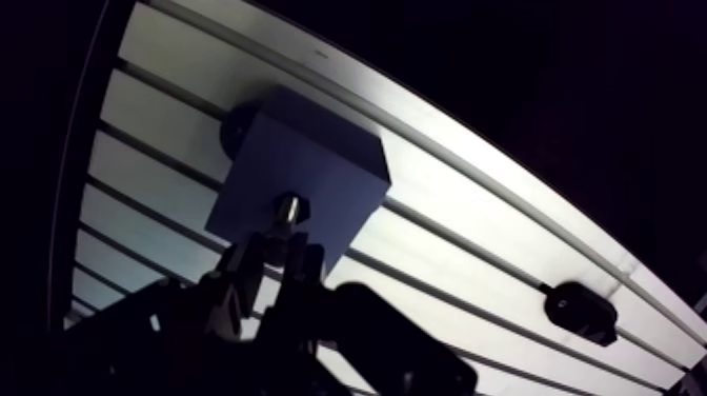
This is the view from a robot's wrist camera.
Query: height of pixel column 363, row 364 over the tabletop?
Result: Approx. 17.2 cm.
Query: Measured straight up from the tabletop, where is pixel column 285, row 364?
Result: Approx. 19.3 cm.
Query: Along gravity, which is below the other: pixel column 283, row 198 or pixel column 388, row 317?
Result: Pixel column 283, row 198.
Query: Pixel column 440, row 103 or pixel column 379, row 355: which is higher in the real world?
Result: Pixel column 379, row 355.
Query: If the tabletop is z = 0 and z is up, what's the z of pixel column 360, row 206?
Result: Approx. 7.1 cm.
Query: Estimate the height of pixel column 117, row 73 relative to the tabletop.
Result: Approx. 0.0 cm.
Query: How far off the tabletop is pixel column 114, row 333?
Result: Approx. 18.0 cm.
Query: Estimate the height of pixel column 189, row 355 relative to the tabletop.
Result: Approx. 19.2 cm.
